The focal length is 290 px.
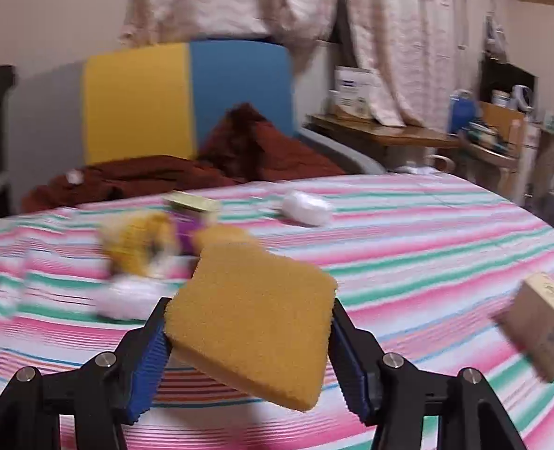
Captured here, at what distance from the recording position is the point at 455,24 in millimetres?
1204

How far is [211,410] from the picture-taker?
149 mm

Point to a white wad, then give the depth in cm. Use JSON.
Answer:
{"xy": [306, 208], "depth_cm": 36.4}

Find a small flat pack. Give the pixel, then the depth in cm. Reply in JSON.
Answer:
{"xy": [194, 203], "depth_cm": 35.2}

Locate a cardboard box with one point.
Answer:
(546, 325)

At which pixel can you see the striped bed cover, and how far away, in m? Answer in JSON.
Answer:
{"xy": [419, 255], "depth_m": 0.319}

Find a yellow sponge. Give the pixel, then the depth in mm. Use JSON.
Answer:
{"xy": [255, 321], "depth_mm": 98}

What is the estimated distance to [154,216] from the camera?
24.2cm

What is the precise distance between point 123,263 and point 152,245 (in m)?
0.031

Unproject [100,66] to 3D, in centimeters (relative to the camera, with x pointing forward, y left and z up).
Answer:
(75.4, 60.1, 56.1)

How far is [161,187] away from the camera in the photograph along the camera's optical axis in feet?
2.707

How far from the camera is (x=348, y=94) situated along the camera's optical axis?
3.681 feet

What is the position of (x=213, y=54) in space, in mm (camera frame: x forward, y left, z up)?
(872, 210, 603)

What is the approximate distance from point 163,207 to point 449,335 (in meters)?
0.395

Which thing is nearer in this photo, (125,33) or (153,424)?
(153,424)

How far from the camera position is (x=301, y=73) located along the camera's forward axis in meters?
1.246

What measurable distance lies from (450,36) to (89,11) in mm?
1873

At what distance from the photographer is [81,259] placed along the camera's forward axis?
27.4cm

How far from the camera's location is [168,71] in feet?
2.729

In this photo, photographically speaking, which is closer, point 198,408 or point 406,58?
point 198,408

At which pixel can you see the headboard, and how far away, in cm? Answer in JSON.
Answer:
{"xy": [142, 100], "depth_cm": 82.3}

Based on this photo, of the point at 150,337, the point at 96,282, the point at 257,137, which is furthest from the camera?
the point at 257,137

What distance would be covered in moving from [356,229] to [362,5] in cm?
119.8
